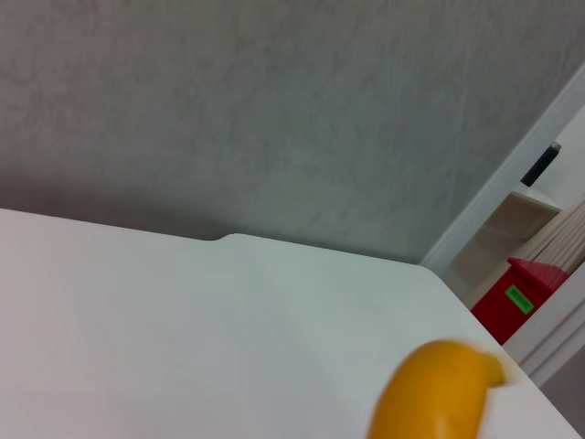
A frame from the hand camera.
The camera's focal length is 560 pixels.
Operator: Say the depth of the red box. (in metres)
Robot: 1.521 meters
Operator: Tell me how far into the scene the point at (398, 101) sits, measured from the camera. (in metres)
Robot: 0.624 meters
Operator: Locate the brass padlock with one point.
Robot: not in this picture
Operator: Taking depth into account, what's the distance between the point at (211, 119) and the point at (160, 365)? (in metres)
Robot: 0.241 meters
